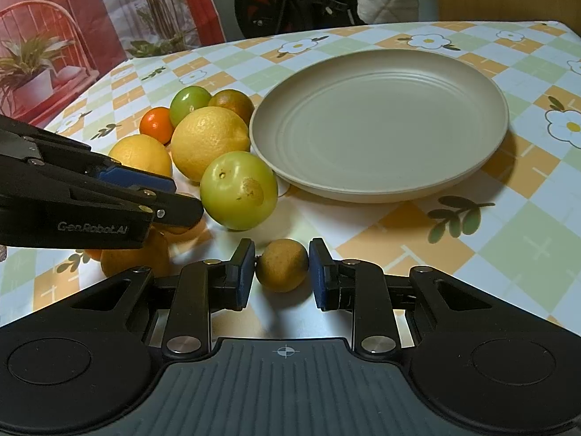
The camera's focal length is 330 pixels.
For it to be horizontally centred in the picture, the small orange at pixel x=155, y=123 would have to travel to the right.
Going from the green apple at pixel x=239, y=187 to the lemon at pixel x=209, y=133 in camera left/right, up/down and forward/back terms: 3 centimeters to the left, 3 centimeters up and 4 centimeters forward.
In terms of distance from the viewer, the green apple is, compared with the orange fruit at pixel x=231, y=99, closer.
